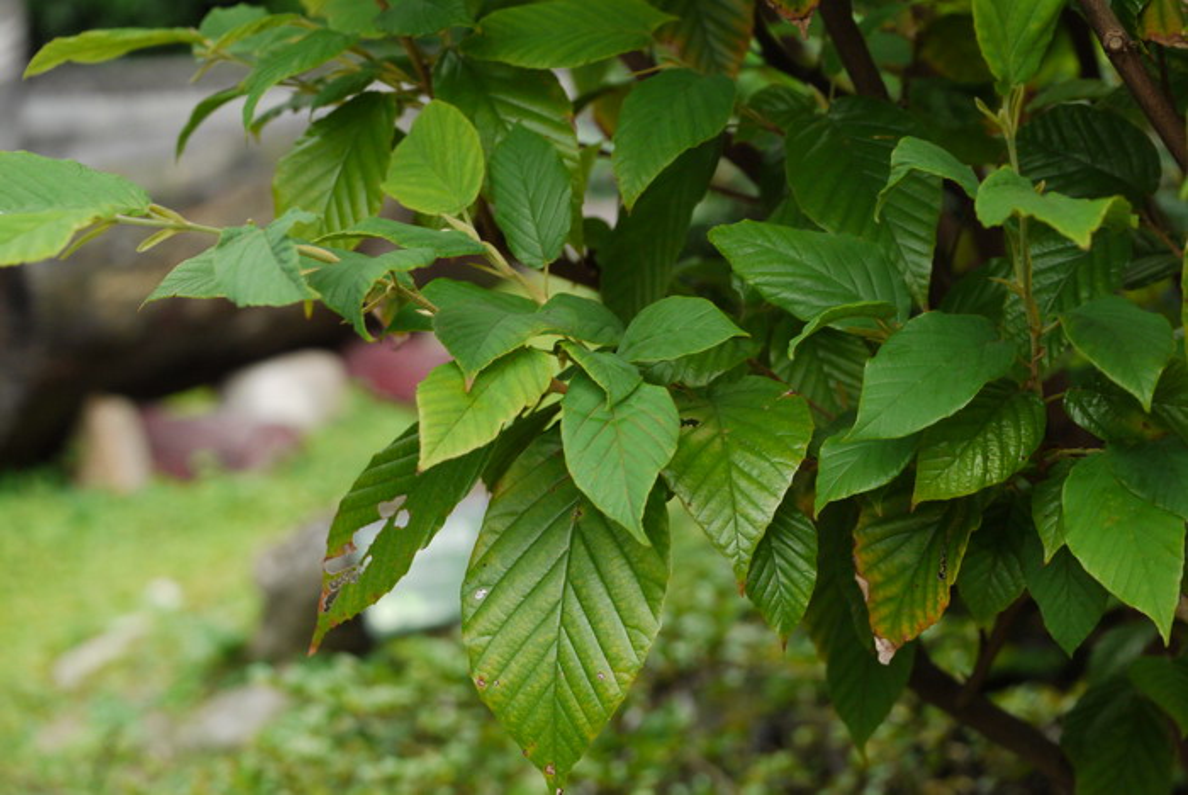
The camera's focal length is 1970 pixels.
[INFO] real length of the green leaf located at column 557, row 608: 5.4 in
[INFO] measured depth of the large green leaf located at column 851, row 639: 36.4 in
[INFO] closest to lens, the green leaf located at column 557, row 608 or the stone located at column 289, row 389: the green leaf
[INFO] the green leaf located at column 557, row 608 - width: 3.0 in
